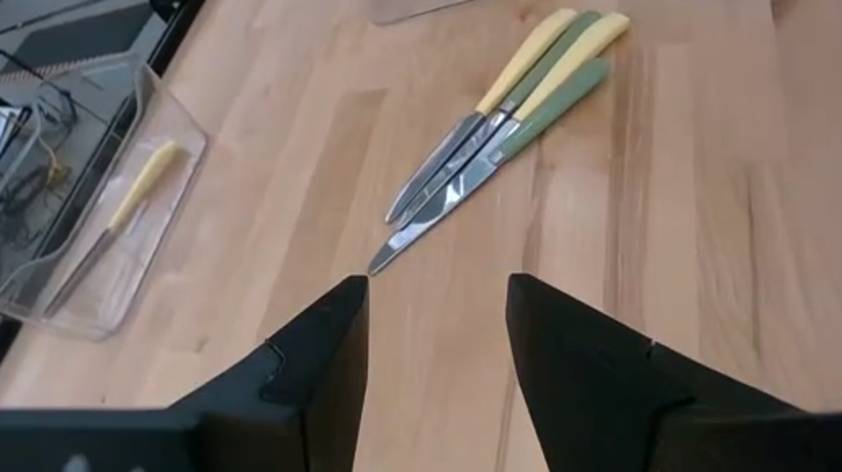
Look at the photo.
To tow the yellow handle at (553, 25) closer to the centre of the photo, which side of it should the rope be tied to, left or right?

left

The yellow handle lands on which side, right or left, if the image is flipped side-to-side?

left

